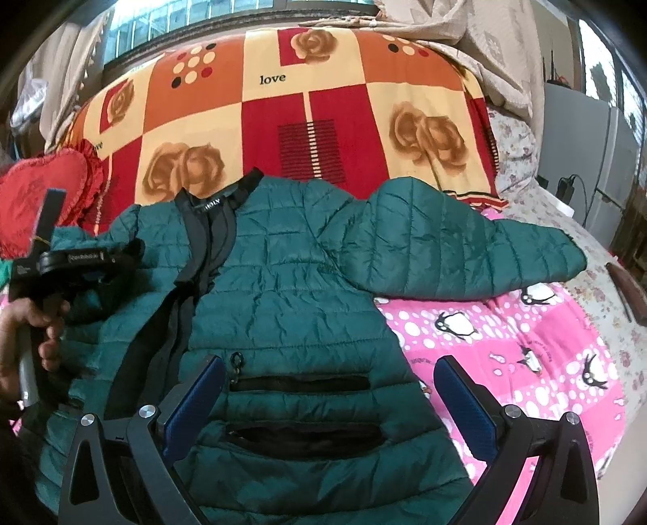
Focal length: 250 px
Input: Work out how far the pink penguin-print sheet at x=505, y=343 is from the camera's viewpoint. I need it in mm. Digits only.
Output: 247
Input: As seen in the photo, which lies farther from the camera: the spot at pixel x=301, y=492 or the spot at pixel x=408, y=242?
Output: spot at pixel x=408, y=242
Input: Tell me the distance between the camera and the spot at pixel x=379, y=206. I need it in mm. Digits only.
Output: 319
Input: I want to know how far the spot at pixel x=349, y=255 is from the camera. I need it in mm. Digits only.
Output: 314
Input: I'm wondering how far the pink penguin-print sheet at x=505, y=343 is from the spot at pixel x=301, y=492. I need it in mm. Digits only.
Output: 278
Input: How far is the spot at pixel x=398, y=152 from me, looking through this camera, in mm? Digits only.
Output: 428
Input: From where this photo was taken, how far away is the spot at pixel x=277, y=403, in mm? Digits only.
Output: 169
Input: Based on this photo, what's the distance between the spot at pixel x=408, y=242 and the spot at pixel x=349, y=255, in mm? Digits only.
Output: 76
